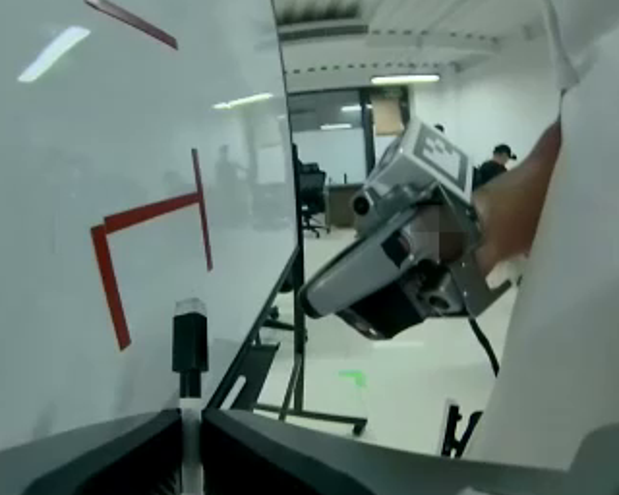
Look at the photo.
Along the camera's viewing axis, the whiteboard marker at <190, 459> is 9.1 cm out.
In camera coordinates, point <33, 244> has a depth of 8.7 cm.
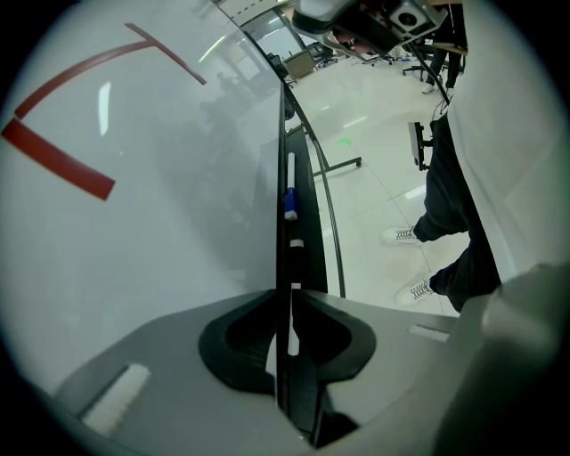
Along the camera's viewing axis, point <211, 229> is 7.8 cm out.
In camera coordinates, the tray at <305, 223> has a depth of 14.6 cm.
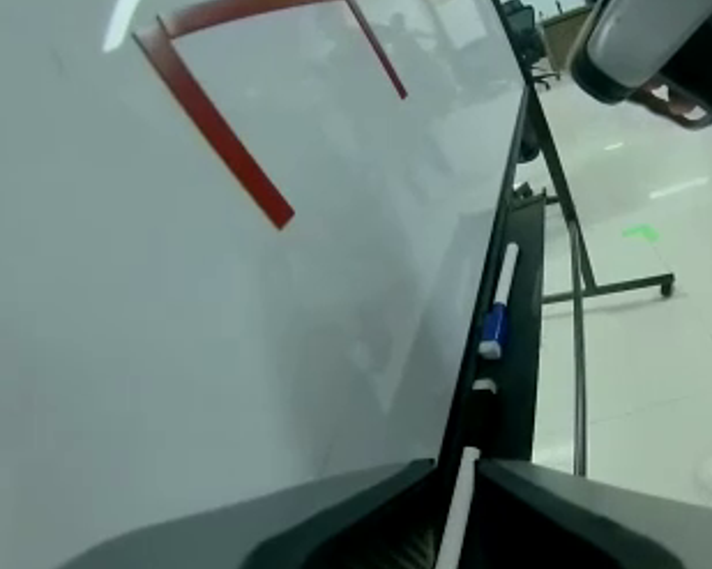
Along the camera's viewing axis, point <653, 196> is 122.5 cm out.
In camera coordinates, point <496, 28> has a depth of 54.3 cm.
